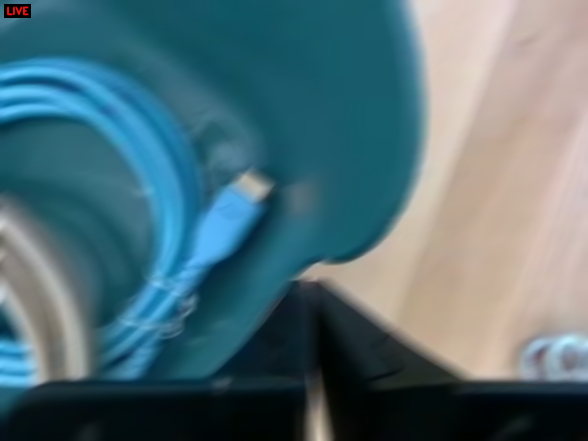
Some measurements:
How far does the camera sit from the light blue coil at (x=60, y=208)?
Depth: 17.5 cm.
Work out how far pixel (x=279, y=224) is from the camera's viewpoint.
Around 17.5 cm.
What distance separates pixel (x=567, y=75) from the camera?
I'd estimate 18.9 cm.
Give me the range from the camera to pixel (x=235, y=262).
Somewhere near 17.9 cm.
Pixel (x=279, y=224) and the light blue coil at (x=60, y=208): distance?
10.1 cm
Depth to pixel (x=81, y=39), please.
I'd say 17.0 cm.
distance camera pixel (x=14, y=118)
Close to 16.4 cm.
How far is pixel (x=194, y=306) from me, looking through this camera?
Roughly 17.8 cm.
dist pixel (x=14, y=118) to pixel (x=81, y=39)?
It comes to 4.5 cm.
